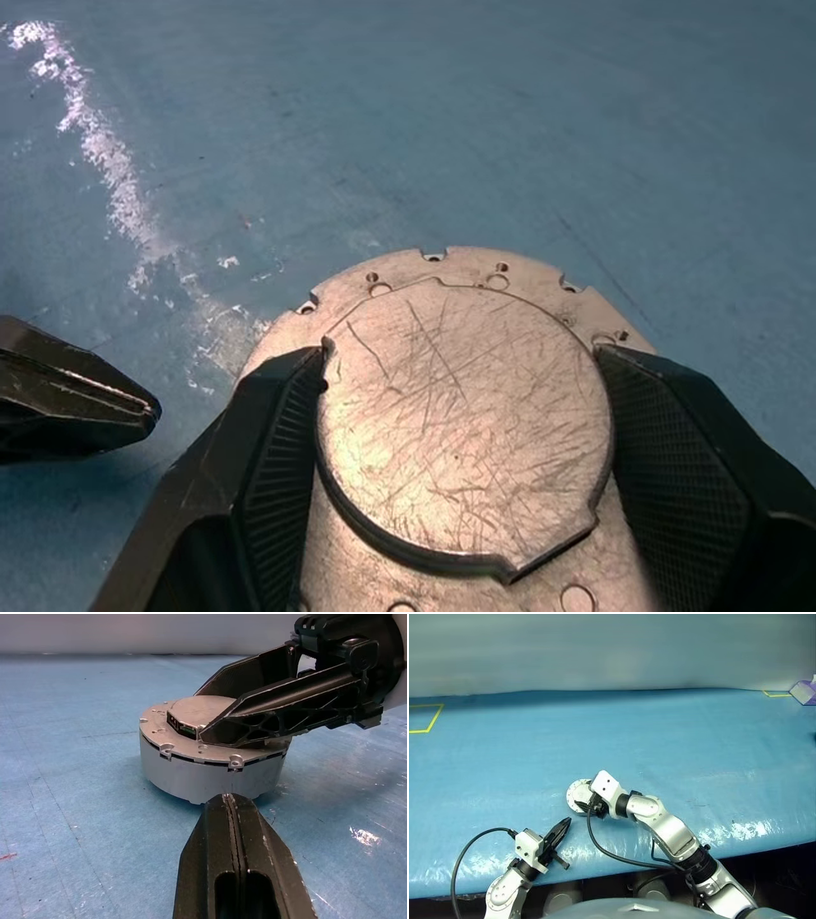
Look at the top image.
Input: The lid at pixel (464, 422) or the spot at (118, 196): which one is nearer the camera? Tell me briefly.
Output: The lid at pixel (464, 422) is in front.
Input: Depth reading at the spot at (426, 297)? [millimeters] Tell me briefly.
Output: Around 112 millimeters.
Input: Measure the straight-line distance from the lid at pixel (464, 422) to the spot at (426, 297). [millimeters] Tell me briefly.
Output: roughly 31 millimeters
